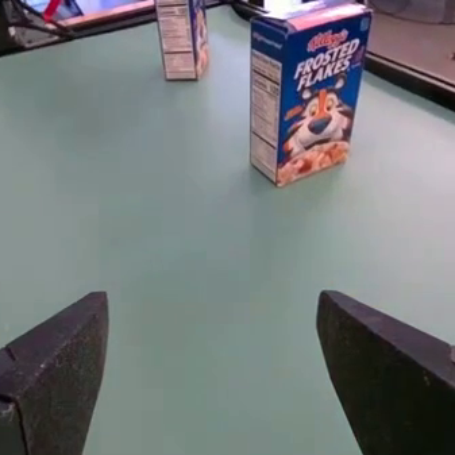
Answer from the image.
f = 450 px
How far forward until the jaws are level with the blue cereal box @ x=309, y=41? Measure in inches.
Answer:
~9.1 in
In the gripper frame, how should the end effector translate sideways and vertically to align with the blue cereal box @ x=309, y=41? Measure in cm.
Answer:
7.5 cm right, 7.7 cm up
